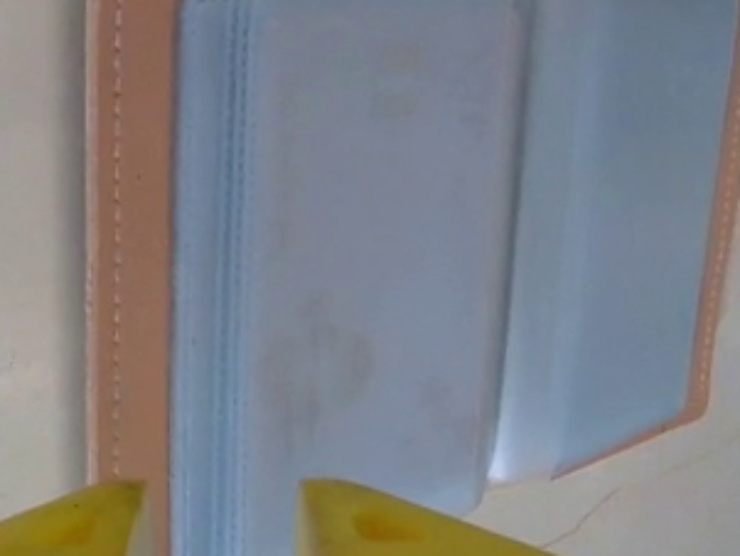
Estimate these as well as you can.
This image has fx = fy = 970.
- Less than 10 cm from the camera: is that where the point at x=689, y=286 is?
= Nope.
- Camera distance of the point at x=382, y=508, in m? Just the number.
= 0.087
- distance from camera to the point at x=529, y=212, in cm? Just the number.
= 18.0
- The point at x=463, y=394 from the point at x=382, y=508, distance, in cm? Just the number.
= 9.2
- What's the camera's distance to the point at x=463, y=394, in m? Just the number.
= 0.178
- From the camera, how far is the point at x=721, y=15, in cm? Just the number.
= 20.6
